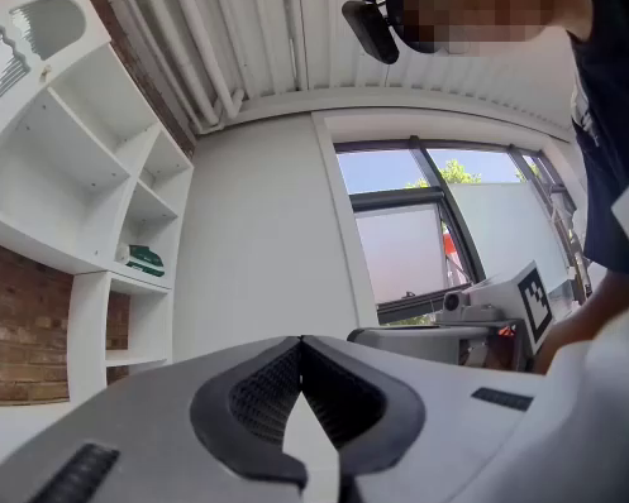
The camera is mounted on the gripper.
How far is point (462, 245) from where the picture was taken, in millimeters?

Approximately 1384mm.

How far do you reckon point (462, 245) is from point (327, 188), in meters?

It comes to 1.21m.

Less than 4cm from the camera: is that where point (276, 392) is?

No

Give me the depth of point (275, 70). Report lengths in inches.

About 49in from the camera.

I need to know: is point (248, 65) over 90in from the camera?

No

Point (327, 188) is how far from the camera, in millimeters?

The depth is 1228mm.

